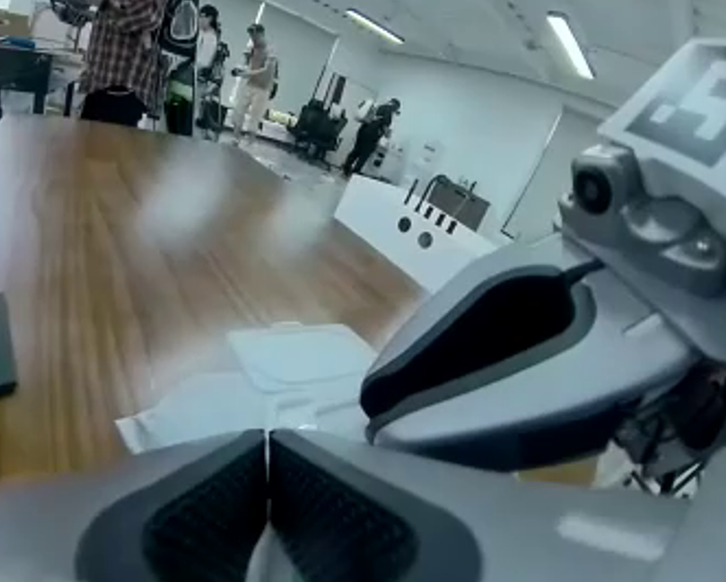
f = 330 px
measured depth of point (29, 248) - 17.6 cm.
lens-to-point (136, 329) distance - 18.6 cm.
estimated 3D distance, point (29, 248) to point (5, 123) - 47.2 cm.
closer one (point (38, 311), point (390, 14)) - Point (38, 311).
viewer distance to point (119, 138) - 49.3 cm.
